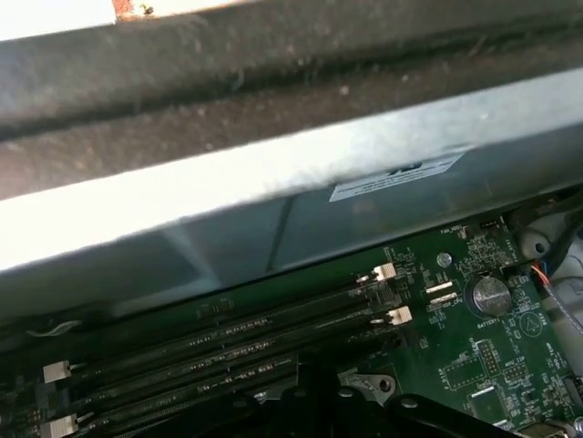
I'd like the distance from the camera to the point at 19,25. Maybe 22.1 cm.
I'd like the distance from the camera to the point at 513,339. Maybe 18.1 cm.
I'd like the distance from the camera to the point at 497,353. Maybe 17.9 cm.
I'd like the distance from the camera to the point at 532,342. Maybe 18.2 cm.
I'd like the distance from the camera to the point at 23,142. Maybe 2.8 cm.
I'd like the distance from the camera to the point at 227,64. Maybe 3.1 cm.
